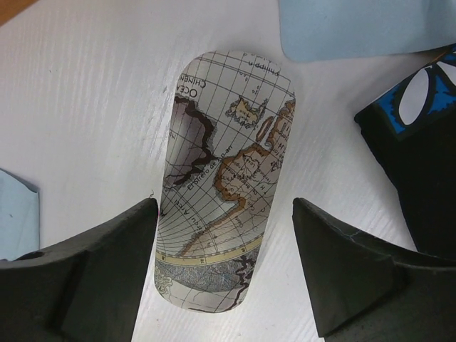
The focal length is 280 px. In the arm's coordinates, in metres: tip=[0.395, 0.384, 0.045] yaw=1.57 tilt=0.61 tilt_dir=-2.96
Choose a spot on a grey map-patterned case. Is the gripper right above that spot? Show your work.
Grey map-patterned case: at (233, 110)
Where the gripper would land: (224, 203)
Gap right in the image ~ 0.005 m
Gap up in the image ~ 0.050 m
Image right, in the arm's axes = (cos(yaw), sin(yaw)) = (cos(1.57), sin(1.57)) = (0.001, 1.000)
Image up, in the arm's axes = (-sin(yaw), cos(yaw)) = (-1.000, 0.001)
Move = gap right * image right + gap up * image up = 0.005 * (0.001, 1.000) + 0.050 * (-1.000, 0.001) = (-0.050, 0.005) m
Target = tip + move = (0.395, 0.384) + (-0.050, 0.005) = (0.345, 0.389) m
Distance to move = sqrt((-0.050)**2 + 0.005**2) = 0.050 m
Lined up (within 0.02 m)? 0.050 >= 0.02, so no
